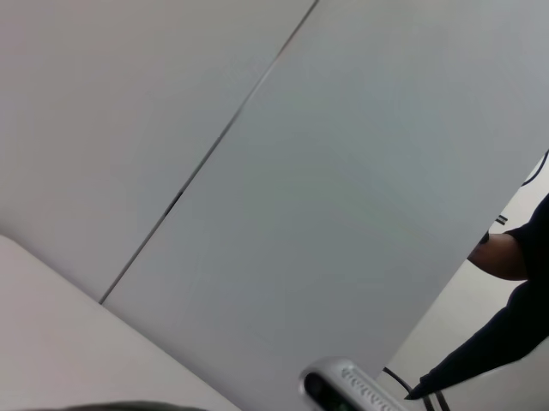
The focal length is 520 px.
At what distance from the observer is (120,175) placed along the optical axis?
76.1cm

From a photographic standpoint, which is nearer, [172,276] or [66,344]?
[66,344]

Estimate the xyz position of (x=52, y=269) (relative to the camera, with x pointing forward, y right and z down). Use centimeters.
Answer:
(76.8, -31.4, 8.9)

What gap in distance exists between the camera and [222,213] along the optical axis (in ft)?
2.48

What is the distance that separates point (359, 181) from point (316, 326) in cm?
21.8

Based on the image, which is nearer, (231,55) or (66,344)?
(66,344)

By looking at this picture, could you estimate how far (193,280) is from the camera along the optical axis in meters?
0.76

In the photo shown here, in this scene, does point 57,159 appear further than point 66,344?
Yes

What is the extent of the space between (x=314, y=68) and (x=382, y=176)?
18.2 cm

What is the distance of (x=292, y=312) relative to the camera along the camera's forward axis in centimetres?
75.5

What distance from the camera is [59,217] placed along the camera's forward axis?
2.521 feet

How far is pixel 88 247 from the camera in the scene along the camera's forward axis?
76.7 cm

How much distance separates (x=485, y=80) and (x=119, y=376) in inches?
24.36

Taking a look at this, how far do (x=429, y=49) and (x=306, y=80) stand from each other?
17.5 centimetres

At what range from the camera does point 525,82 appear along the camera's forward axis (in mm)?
738

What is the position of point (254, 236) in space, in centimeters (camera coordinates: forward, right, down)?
(75.4, -2.1, 4.1)

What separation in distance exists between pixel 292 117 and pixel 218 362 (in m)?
0.37

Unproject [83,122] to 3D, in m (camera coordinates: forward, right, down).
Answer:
(0.761, -0.267, -0.124)

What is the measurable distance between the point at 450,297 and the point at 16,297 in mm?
2116

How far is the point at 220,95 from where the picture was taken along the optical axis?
749mm

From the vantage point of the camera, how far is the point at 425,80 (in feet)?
2.42
